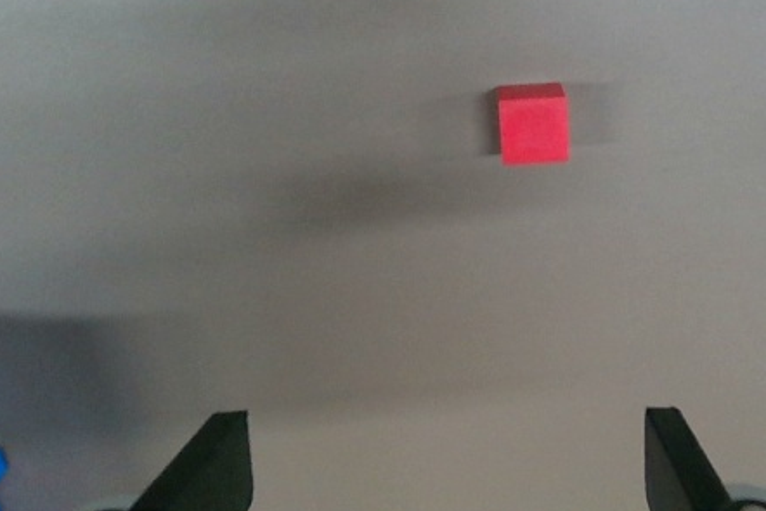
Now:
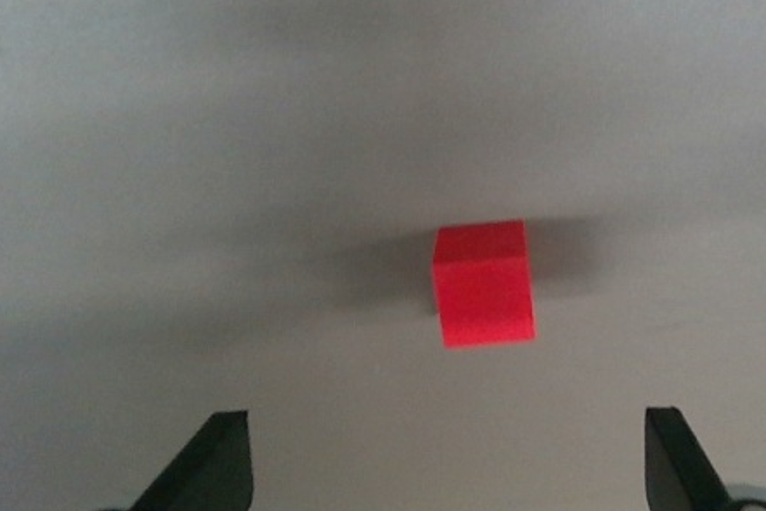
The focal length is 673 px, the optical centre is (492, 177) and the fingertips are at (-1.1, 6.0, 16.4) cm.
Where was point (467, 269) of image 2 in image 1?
[521, 105]
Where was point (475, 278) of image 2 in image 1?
[527, 112]
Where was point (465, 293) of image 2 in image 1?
[519, 123]
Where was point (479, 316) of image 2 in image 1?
[528, 140]
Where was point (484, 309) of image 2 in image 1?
[532, 135]
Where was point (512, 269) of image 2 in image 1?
[555, 107]
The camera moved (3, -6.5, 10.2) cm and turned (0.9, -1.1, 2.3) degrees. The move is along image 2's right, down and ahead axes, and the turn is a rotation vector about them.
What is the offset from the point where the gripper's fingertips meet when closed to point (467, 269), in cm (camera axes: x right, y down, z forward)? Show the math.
Match in image 1: (521, 105)
Lens distortion: small
Without the rotation = (521, 105) rotated by (-0.9, 1.1, -2.3) degrees = (531, 114)
Parallax in y = 114 - 269 = -155 px
Pixels from centre = 114 - 177 = -63 px
Depth = (focal length * move down - pixels from centre * move ahead) / parallax = (673 * (-6.5) - (-63) * 10.2) / (-155) = (-4374.5 - (-642.6)) / (-155) = -3731.9 / (-155) = 24.1 cm
Right of the camera = (x - centre x) * depth / focal length = (467 - 492) * 24.1 / 673 = -0.9 cm
Down from the camera = (y - centre y) * depth / focal length = (269 - 177) * 24.1 / 673 = 3.3 cm
Offset = (right, down, depth) - fingertips = (-0.9, 3.3, 24.1) - (-1.1, 6.0, 16.4) = (0.2, -2.7, 7.7) cm
If I closed now, would that point be between the fingertips? no
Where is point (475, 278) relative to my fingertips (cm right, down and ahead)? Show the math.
Match in image 1: (527, 112)
Lens distortion: small
Without the rotation = (527, 112) rotated by (-0.9, 1.1, -2.3) degrees = (537, 121)
Parallax in y = 121 - 278 = -157 px
Pixels from centre = 121 - 177 = -56 px
Depth = (focal length * move down - pixels from centre * move ahead) / parallax = (673 * (-6.5) - (-56) * 10.2) / (-157) = (-4374.5 - (-571.2)) / (-157) = -3803.3 / (-157) = 24.2 cm
Right of the camera = (x - centre x) * depth / focal length = (475 - 492) * 24.2 / 673 = -0.6 cm
Down from the camera = (y - centre y) * depth / focal length = (278 - 177) * 24.2 / 673 = 3.6 cm
Offset = (right, down, depth) - fingertips = (-0.6, 3.6, 24.2) - (-1.1, 6.0, 16.4) = (0.5, -2.4, 7.8) cm
If I closed now, would that point be between the fingertips? no
